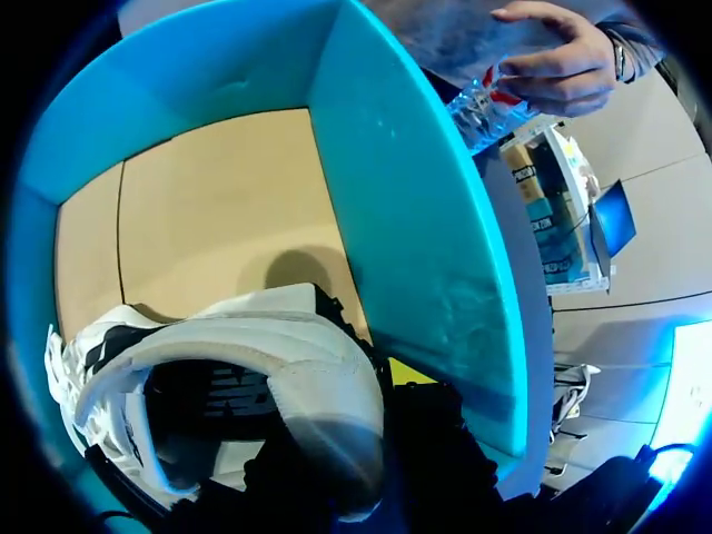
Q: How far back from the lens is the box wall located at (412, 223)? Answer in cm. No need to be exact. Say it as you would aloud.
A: ten centimetres
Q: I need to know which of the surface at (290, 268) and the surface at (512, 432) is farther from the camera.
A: the surface at (290, 268)
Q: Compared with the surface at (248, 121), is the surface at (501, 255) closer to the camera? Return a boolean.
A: true
